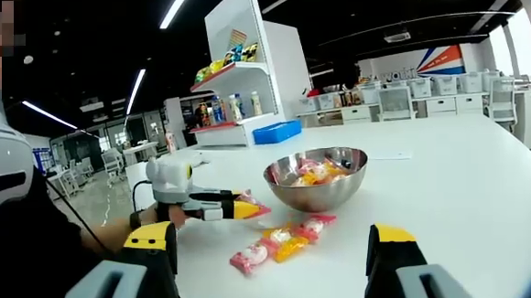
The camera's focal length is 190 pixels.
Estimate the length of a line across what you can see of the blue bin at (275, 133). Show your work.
True size ≈ 33.1 cm
Edge pixels: (253, 140), (301, 125)
Size in pixels = √((301 − 253)² + (140 − 125)²) = 50 px
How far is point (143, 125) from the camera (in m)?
6.06
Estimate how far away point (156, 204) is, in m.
0.28
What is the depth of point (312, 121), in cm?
328.7
